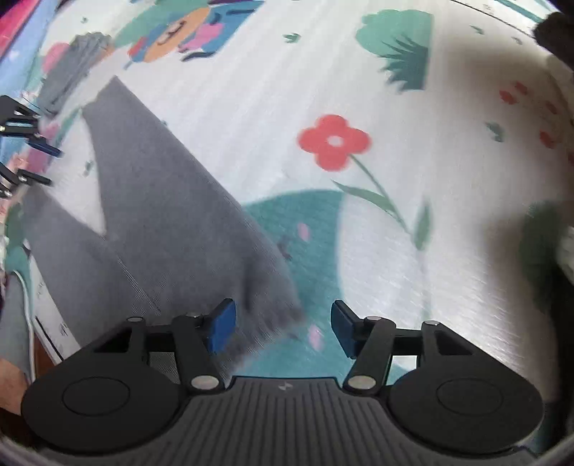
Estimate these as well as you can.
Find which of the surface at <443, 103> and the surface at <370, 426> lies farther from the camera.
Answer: surface at <443, 103>
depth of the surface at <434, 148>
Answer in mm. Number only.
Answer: 200
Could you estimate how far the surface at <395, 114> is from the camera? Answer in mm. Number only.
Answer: 216
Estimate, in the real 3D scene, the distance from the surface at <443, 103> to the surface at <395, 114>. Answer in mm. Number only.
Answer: 59
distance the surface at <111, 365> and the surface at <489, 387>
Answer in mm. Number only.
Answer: 100
